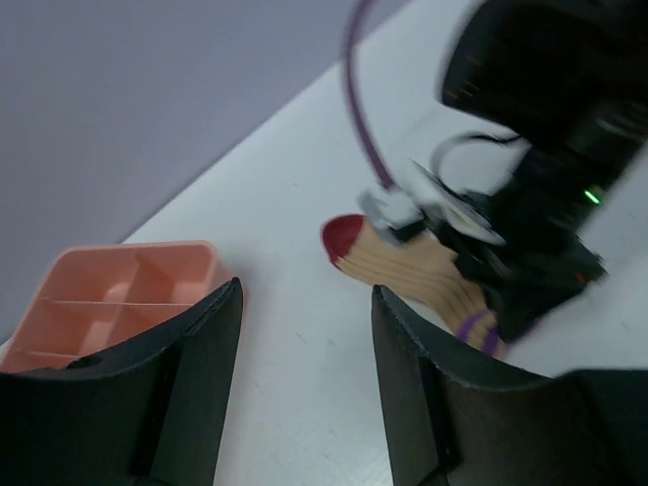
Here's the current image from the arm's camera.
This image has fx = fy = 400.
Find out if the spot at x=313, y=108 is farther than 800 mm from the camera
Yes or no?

No.

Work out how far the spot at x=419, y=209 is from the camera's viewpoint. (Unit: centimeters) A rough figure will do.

Relative to the camera, the spot at x=419, y=209 sits at a depth of 22 cm.

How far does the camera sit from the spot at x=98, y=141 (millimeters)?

Looking through the camera, the spot at x=98, y=141 is about 480 mm away.

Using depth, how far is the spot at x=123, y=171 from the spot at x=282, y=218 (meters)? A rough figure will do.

The straight-line distance between the spot at x=123, y=171 and the spot at x=282, y=218 is 0.22 m.

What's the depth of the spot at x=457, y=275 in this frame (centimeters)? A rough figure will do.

The range from the camera to the spot at x=457, y=275 is 37 cm.

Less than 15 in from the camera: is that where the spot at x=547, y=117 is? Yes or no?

Yes.

